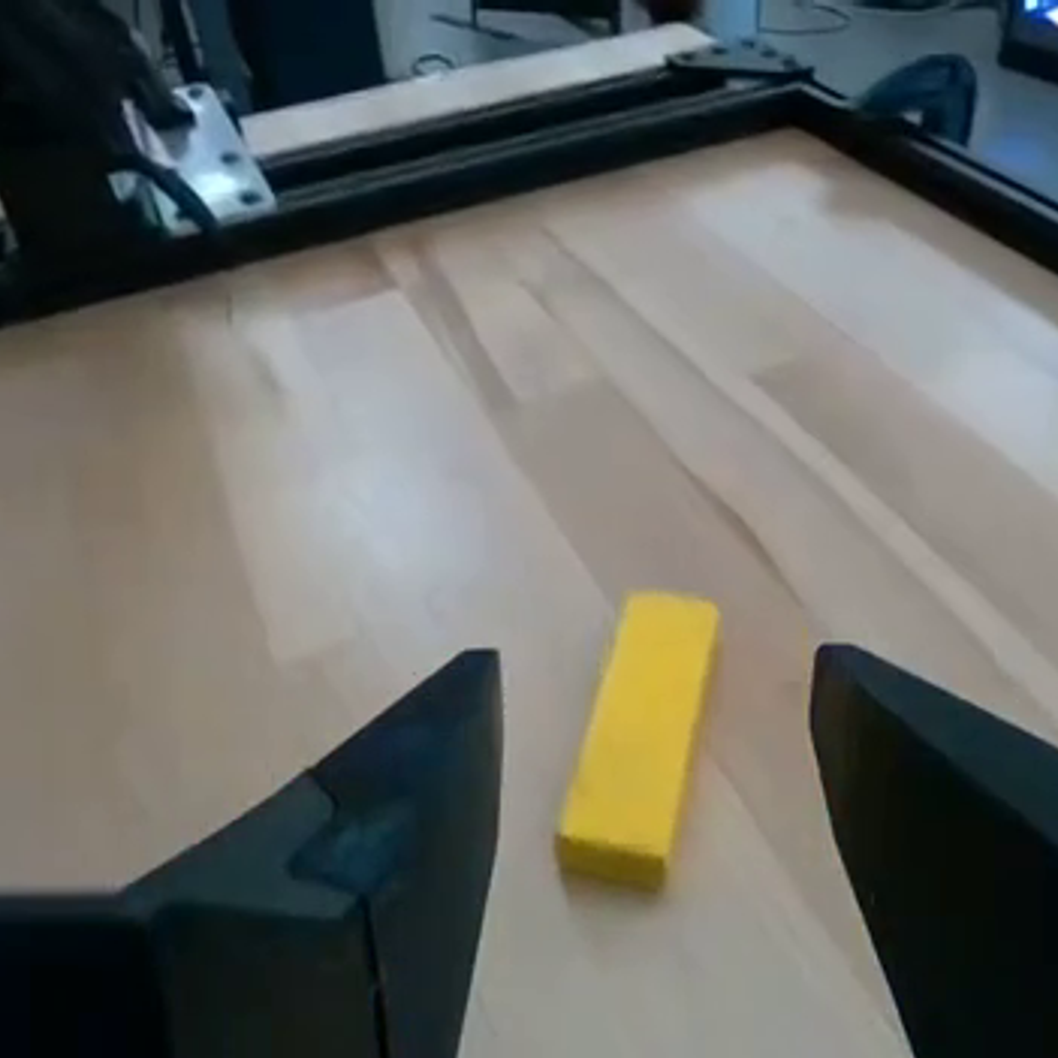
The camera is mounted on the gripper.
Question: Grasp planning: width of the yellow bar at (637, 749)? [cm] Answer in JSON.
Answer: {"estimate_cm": 2.5}

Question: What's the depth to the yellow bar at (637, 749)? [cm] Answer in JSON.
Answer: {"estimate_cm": 23.2}

